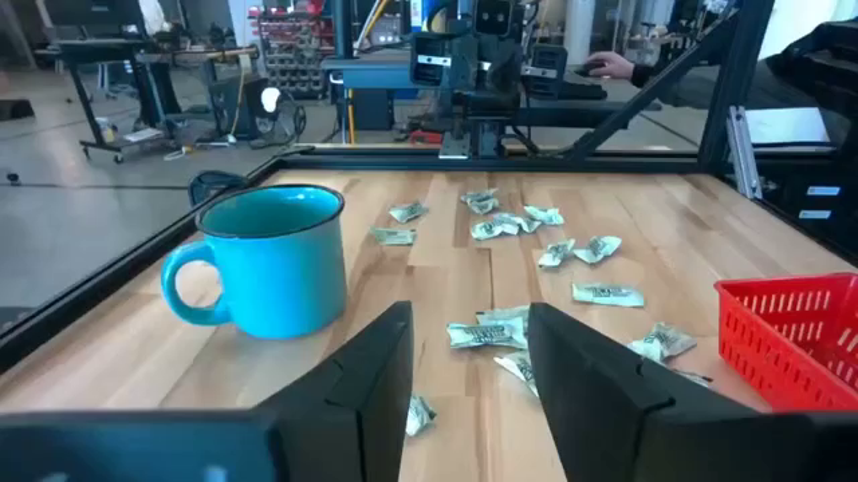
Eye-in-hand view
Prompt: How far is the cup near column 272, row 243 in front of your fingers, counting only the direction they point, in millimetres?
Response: 187

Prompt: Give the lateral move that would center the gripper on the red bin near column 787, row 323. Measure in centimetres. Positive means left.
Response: -24.9

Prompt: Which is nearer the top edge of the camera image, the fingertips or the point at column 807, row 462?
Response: the fingertips

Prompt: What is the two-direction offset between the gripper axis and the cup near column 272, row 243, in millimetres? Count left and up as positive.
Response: [+122, -46]

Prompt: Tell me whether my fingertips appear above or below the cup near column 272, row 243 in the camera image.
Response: below

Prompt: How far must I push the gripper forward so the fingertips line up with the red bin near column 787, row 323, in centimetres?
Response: 18.1

